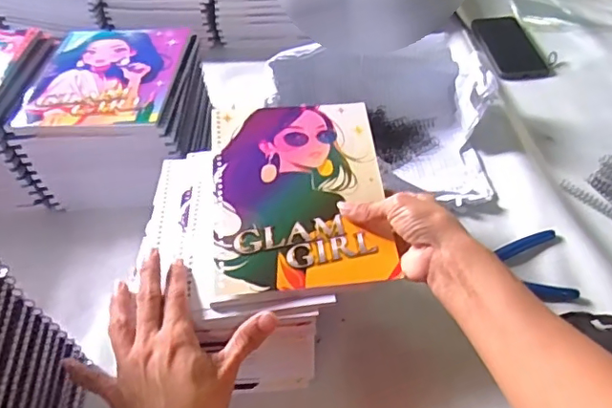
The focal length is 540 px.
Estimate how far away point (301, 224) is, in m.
0.464
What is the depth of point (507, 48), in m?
0.863
